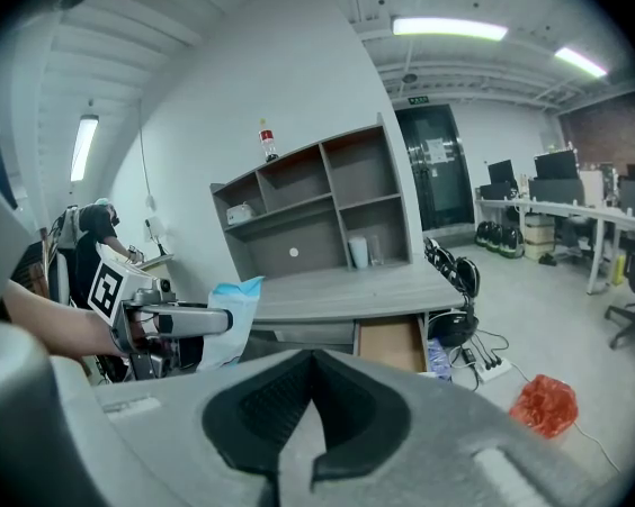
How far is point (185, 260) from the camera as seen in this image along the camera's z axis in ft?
3.907

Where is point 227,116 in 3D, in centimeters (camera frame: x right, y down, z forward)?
(-51.5, -81.7, 78.2)

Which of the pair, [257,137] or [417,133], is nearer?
[257,137]

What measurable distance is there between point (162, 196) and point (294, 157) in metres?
1.272

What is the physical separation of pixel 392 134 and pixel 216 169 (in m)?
0.965

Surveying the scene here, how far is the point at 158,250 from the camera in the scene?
1.155 meters

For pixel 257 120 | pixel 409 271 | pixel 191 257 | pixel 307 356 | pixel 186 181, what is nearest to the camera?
pixel 307 356

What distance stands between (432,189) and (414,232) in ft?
9.698

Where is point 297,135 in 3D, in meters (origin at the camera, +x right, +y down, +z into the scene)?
(-0.090, -0.564, 0.722)

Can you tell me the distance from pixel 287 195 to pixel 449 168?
3.460 meters

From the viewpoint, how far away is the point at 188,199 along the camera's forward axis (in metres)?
1.016

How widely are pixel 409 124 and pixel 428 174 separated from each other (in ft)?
3.420

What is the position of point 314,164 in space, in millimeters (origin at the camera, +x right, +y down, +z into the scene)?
(-12, -419, 754)

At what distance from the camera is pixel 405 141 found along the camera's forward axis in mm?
2736

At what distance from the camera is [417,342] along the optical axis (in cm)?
41.0

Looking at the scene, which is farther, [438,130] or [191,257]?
[438,130]

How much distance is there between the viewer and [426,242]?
6.754ft

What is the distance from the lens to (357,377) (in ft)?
0.215

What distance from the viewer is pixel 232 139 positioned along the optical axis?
0.813 meters

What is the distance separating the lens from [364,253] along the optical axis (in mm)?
738

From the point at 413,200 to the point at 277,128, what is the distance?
0.733 metres

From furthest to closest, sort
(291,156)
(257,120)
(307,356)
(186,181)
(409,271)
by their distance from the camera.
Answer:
(186,181)
(257,120)
(291,156)
(409,271)
(307,356)

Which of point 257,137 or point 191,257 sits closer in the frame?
point 257,137
